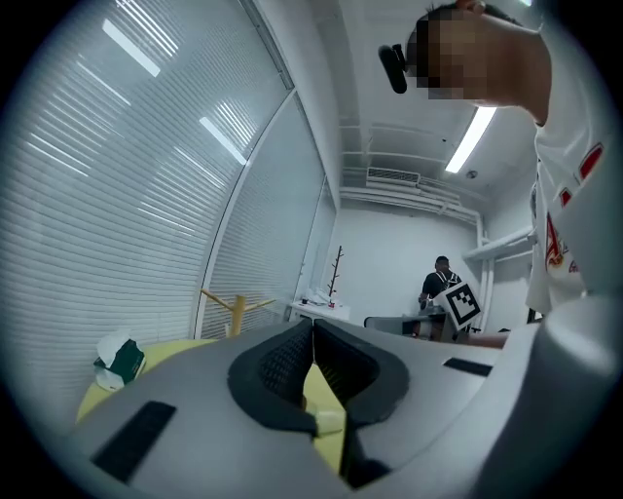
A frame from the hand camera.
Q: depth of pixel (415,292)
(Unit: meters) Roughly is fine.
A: Roughly 2.2 m
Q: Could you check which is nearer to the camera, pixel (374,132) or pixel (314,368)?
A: Pixel (314,368)
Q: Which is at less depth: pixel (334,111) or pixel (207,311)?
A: Pixel (207,311)
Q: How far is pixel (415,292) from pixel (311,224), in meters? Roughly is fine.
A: Roughly 2.2 m
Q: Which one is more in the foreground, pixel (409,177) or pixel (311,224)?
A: Pixel (311,224)
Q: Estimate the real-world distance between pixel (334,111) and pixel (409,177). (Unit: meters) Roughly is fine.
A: Roughly 1.5 m
